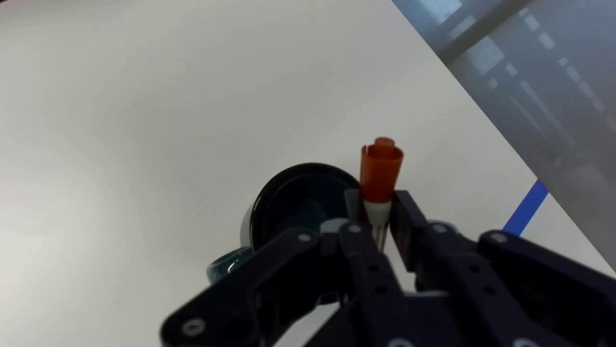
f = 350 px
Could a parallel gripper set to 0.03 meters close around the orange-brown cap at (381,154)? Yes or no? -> Yes.
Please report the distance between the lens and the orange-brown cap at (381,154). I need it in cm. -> 15.9 centimeters.
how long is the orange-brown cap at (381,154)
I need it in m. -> 0.030 meters.
